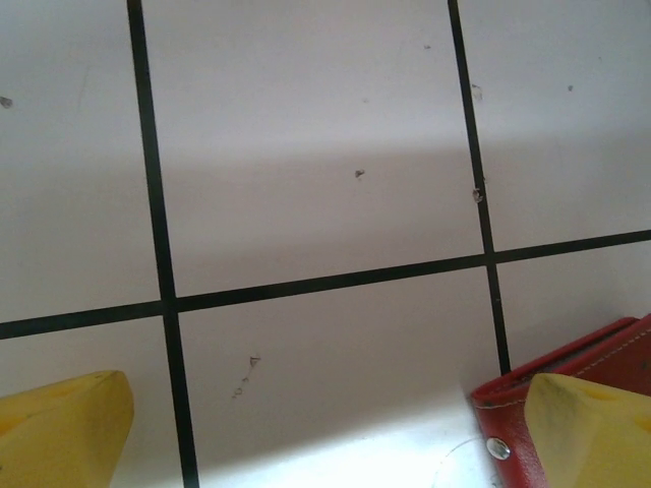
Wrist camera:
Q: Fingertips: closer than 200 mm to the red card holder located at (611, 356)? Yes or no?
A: yes
